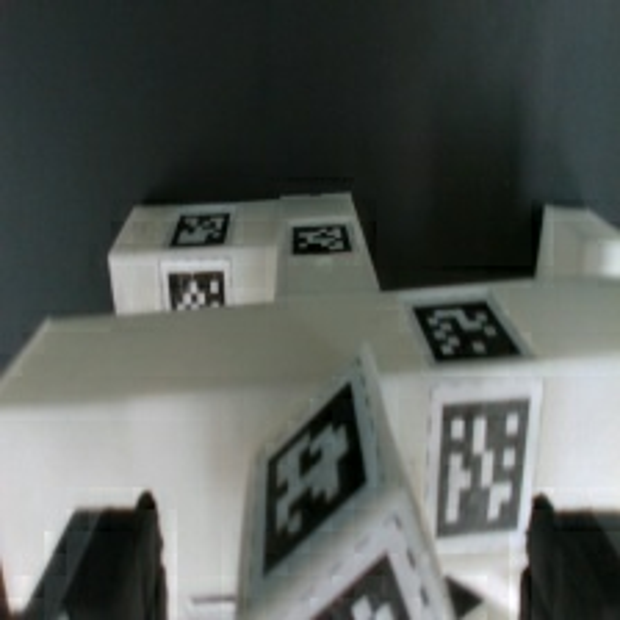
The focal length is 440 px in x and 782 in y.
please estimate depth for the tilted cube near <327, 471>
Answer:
The depth is 75 mm.
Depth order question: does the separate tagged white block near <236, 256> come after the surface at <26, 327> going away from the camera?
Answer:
no
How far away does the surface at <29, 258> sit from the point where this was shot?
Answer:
It's about 186 mm away.
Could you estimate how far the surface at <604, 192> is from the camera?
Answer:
192 mm, roughly.
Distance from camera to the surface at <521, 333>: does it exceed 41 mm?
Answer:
yes
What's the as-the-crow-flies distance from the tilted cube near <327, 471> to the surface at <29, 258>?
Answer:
That's roughly 168 mm.
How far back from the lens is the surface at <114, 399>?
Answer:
Looks like 91 mm.
